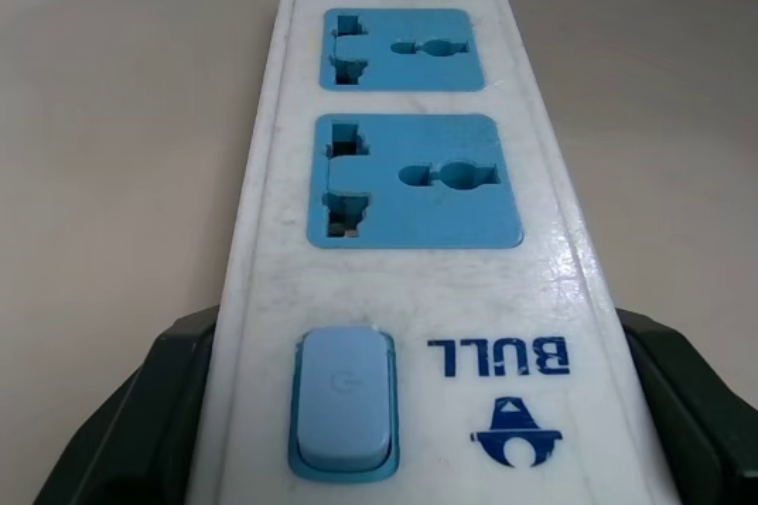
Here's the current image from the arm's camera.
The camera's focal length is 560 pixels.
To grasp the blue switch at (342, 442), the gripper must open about 12 millimeters.
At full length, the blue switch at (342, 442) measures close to 18 millimeters.
